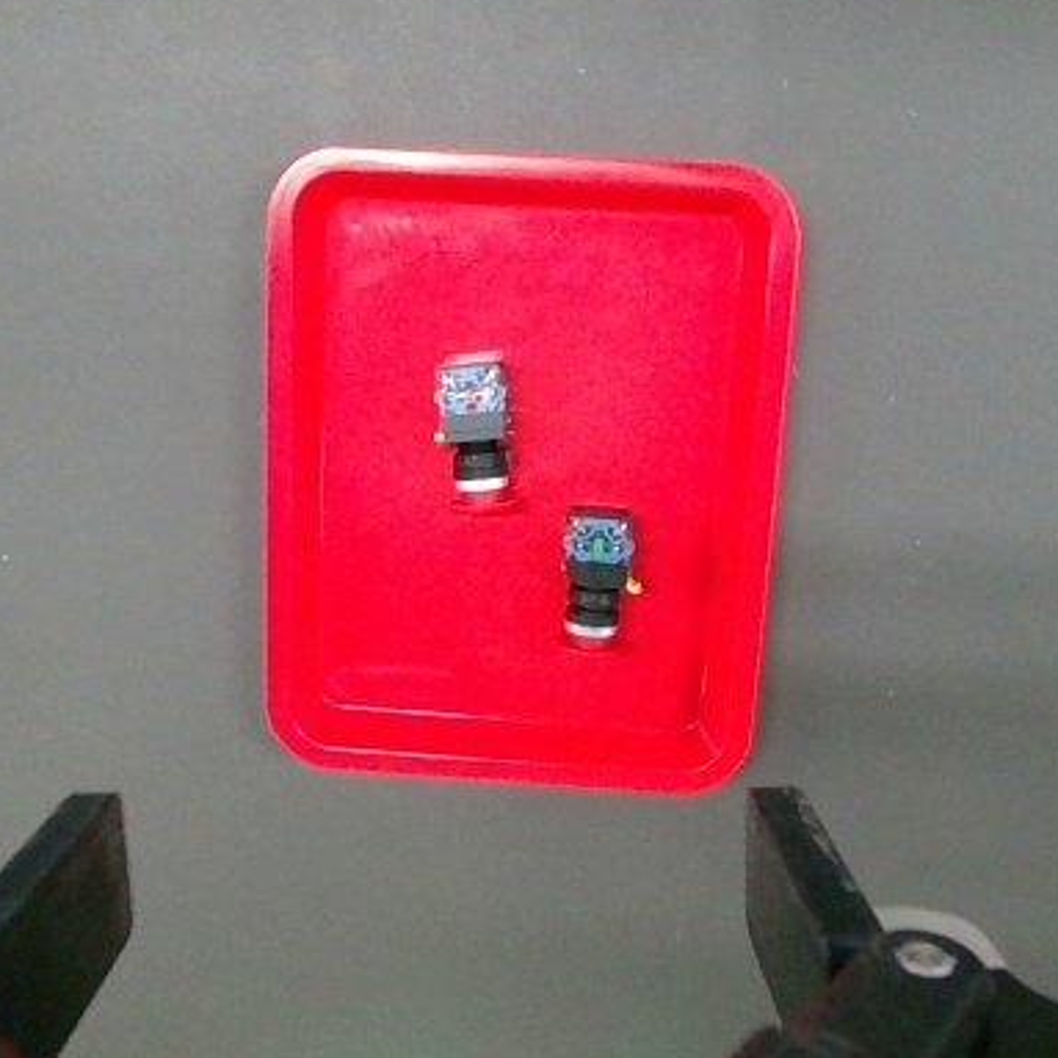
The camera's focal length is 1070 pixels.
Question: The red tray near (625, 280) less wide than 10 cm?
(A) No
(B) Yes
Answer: (A) No

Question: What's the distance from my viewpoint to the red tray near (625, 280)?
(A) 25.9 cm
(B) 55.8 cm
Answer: (B) 55.8 cm

